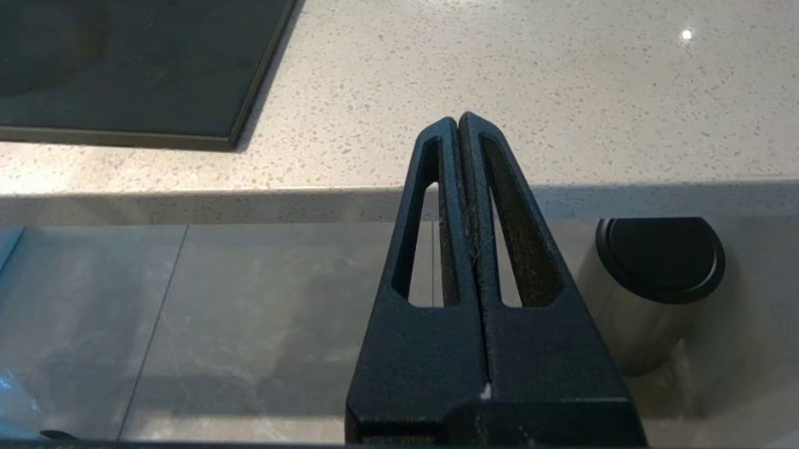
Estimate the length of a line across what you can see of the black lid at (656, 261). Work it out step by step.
Actual size ≈ 17.9 cm
Opposite edges: (602, 261), (724, 261)
Size in the image = 724 - 602 = 122 px
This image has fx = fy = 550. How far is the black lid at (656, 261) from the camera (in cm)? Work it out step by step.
Distance from the camera = focal length × actual size / size in the image = 550 × 17.9 / 122 = 80.7 cm
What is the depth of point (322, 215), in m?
0.33
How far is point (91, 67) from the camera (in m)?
0.40
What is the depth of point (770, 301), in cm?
74.6
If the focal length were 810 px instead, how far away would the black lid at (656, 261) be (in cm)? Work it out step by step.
Distance from the camera = focal length × actual size / size in the image = 810 × 17.9 / 122 = 118.8 cm
